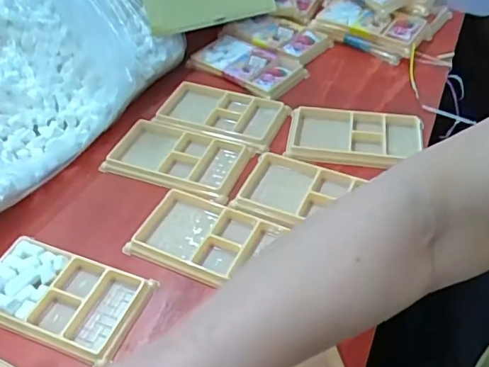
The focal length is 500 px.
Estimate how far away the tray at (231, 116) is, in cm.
55.0
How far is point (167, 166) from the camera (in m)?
0.50
